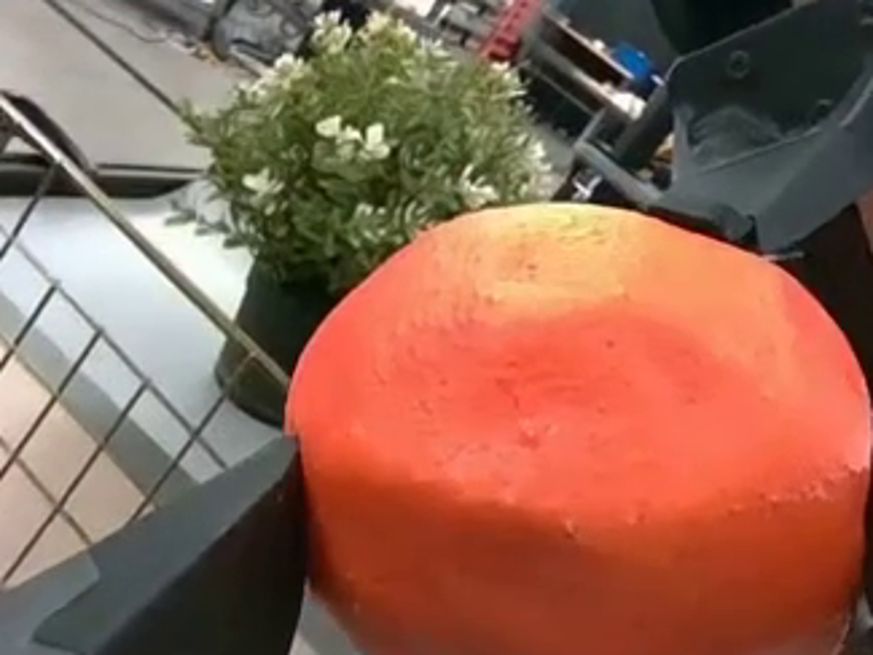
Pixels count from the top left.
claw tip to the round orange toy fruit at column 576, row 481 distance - 2.5 centimeters
